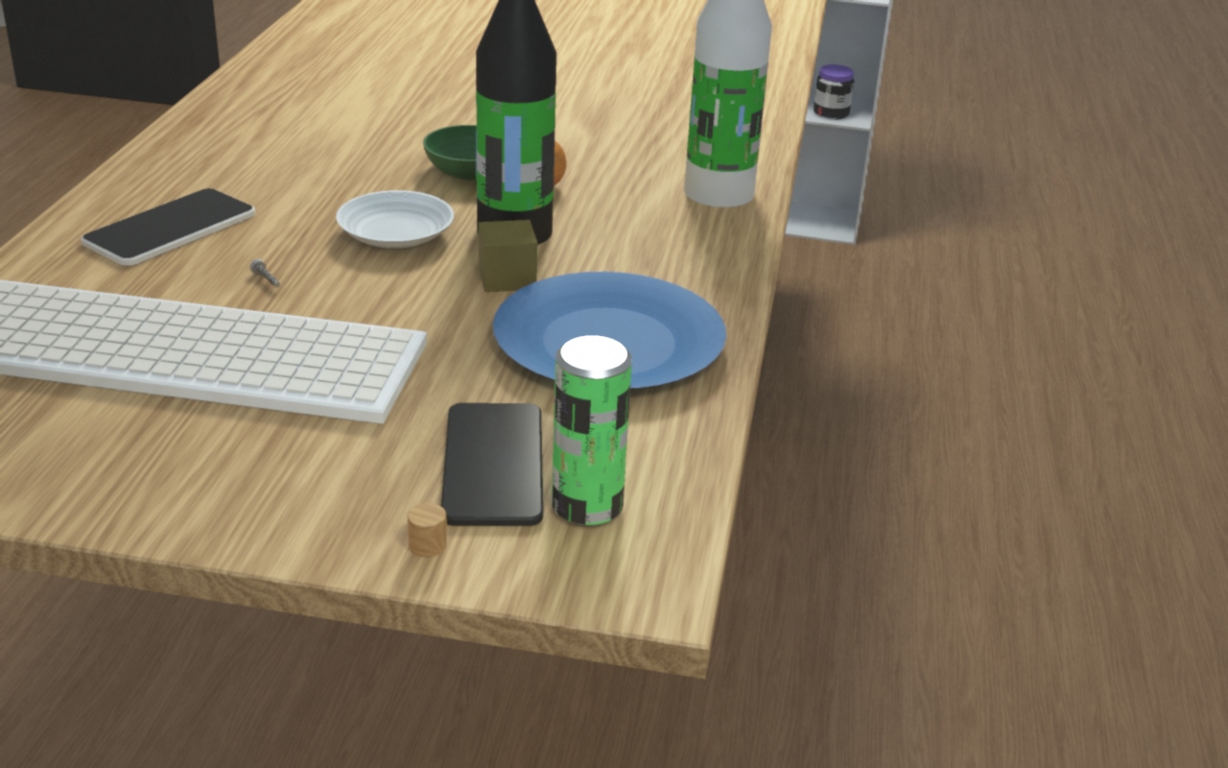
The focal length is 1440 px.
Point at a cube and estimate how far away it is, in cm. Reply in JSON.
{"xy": [507, 254], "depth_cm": 132.0}
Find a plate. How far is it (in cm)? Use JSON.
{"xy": [619, 312], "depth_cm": 130.8}
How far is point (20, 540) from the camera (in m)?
1.00
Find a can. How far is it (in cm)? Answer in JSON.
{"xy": [590, 430], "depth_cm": 99.5}
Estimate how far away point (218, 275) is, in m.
1.34
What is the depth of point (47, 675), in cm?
192.8
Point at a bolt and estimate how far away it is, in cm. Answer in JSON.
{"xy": [261, 269], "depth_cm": 133.5}
